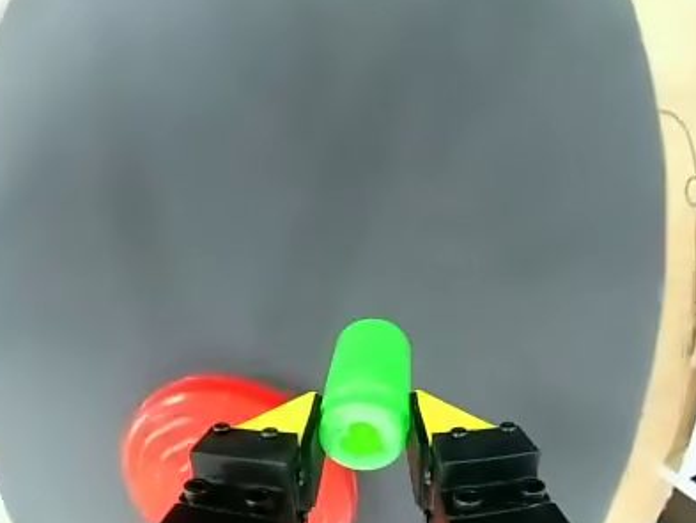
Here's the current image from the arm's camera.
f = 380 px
Q: Tell me which of pixel <418, 46> and the green cylinder at <367, 396> is more distant from the lens.
A: In this photo, of pixel <418, 46> and the green cylinder at <367, 396>, the more distant one is pixel <418, 46>.
Q: Estimate depth: pixel <555, 124>. I need it in cm.
A: Looking through the camera, pixel <555, 124> is about 21.7 cm away.
Q: distance camera pixel <270, 142>
I need it in cm.
A: Pixel <270, 142> is at a depth of 22.4 cm.
Q: Pixel <169, 477> and the green cylinder at <367, 396>: distance? I need it in cm.
A: The 3D distance between pixel <169, 477> and the green cylinder at <367, 396> comes to 21.3 cm.
Q: How much distance lies between pixel <218, 167> and pixel <418, 46>, point to point? I need it in cm.
A: In the real scene, pixel <218, 167> and pixel <418, 46> are separated by 15.3 cm, point to point.
Q: Camera-to-pixel <169, 477> range? I need it in cm.
A: Relative to the camera, pixel <169, 477> sits at a depth of 20.9 cm.
